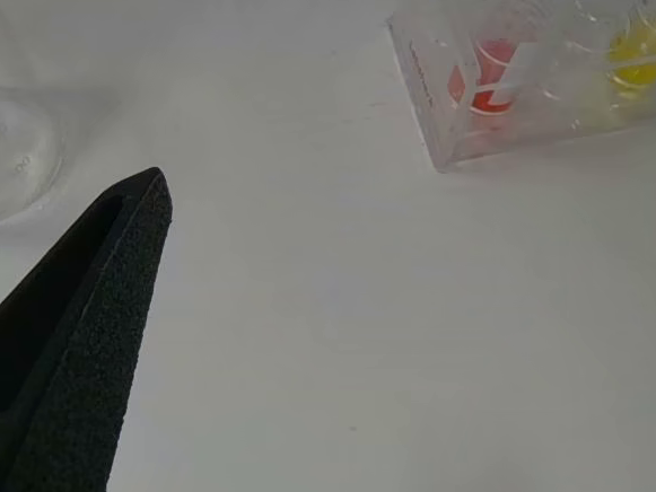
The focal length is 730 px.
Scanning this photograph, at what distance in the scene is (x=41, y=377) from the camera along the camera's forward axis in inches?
3.19

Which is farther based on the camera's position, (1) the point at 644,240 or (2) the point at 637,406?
(1) the point at 644,240

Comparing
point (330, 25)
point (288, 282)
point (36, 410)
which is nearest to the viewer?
point (36, 410)

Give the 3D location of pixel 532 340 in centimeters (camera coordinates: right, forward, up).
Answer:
(9.0, 31.5, -4.1)

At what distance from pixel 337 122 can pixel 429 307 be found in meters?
0.100

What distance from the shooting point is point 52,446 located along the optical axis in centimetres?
8.1

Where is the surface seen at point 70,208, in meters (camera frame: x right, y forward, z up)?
(-0.111, 0.330, 0.017)

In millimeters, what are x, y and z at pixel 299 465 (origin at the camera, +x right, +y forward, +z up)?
(-10, 294, -86)

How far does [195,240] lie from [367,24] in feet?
0.471

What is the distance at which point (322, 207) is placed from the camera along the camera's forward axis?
1.096ft

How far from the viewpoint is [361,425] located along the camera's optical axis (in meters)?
0.300

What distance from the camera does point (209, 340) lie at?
311 mm

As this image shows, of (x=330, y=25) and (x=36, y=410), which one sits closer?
(x=36, y=410)

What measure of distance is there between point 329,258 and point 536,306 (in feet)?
0.312

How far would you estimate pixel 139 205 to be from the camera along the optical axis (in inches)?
4.31

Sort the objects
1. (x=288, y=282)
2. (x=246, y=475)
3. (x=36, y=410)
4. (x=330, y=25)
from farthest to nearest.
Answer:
(x=330, y=25), (x=288, y=282), (x=246, y=475), (x=36, y=410)

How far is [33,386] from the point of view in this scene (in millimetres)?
80

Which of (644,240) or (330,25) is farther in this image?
(330,25)

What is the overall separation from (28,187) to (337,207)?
13.2cm

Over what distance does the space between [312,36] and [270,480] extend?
0.211 m

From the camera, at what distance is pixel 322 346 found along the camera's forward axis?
1.022 ft

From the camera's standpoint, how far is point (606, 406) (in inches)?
12.02

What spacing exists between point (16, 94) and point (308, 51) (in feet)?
0.460
